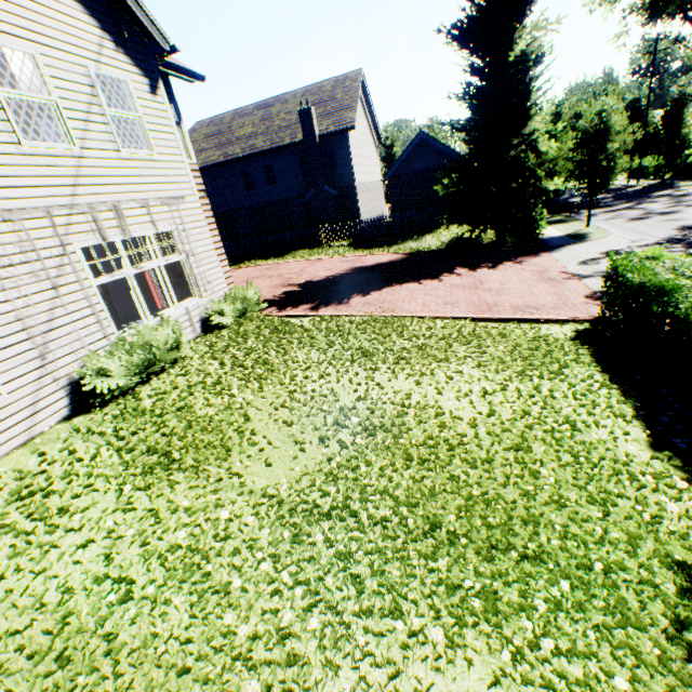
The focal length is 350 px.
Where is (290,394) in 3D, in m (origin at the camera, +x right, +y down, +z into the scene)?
(-1.08, 0.93, 6.68)

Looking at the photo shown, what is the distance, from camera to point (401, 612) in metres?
3.18

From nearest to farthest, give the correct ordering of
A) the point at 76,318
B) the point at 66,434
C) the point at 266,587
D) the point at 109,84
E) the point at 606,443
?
1. the point at 266,587
2. the point at 606,443
3. the point at 66,434
4. the point at 76,318
5. the point at 109,84

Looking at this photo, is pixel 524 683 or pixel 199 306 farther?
pixel 199 306

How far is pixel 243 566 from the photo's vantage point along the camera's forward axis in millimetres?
3695

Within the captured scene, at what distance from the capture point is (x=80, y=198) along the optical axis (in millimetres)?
6742

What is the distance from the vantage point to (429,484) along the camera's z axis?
14.7 ft

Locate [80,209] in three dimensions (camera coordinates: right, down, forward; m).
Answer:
(-5.17, -2.66, 6.73)

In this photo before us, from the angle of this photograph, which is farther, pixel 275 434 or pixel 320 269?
pixel 320 269

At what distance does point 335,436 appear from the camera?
5570 mm

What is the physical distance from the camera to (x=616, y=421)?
5.39 meters

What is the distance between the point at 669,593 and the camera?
10.5ft

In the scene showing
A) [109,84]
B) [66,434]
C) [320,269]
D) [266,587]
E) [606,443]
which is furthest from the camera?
[320,269]

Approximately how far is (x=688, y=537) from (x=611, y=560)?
0.94m

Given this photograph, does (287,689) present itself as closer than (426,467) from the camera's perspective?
Yes

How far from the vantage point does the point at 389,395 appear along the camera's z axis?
21.6 ft

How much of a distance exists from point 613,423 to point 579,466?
4.70ft

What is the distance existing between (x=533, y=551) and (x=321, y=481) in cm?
254

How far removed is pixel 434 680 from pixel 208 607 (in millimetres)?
2136

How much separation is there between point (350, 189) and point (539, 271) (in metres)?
16.2

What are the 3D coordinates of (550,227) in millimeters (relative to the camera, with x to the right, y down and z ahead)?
(13056, -7544, 22047)

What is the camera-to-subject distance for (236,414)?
600cm

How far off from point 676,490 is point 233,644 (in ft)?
17.3
